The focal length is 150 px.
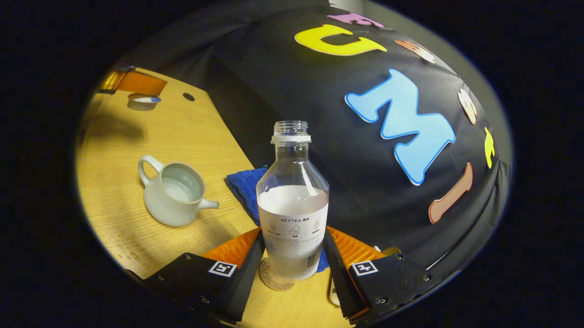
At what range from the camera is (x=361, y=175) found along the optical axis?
0.35m

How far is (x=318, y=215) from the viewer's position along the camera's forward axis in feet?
0.33

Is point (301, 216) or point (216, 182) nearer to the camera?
point (301, 216)

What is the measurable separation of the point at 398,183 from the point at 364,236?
205 mm

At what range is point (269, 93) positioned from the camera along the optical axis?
1.272 ft

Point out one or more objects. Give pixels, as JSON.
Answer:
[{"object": "coaster", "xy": [271, 278]}]

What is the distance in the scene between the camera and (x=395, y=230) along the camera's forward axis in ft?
1.07

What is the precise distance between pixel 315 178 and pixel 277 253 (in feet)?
0.27

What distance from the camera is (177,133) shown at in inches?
8.89

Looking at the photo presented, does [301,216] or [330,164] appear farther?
[330,164]

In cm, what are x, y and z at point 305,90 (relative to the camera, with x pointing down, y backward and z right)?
(-25.5, -36.2, 3.5)

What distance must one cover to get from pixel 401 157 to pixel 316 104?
0.956ft

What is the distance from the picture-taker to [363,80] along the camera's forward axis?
1.049ft

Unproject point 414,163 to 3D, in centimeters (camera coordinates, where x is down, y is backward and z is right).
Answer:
(-1.5, -30.6, 35.4)

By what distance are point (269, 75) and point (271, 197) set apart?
472 mm

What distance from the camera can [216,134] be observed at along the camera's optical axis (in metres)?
0.36

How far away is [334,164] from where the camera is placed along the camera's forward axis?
1.187 ft

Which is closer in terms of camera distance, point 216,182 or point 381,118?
point 216,182
